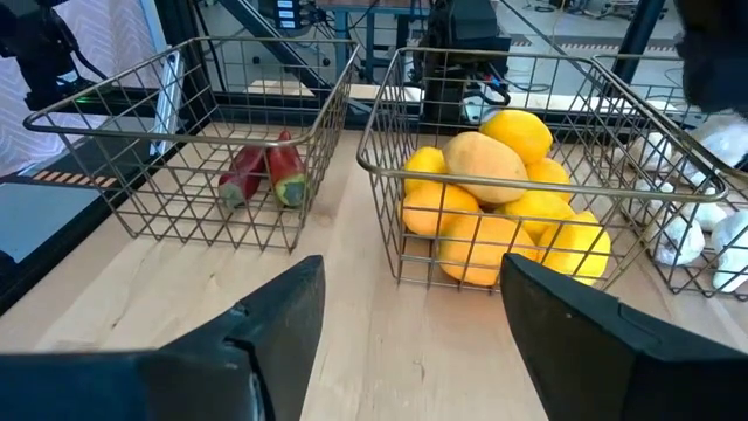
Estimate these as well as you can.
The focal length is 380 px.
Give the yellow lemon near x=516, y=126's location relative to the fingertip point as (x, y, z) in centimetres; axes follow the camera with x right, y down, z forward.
12.4, -9.6, 24.9
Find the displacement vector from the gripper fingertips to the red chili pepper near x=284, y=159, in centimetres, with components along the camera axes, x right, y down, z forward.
-10.6, -7.1, 29.4
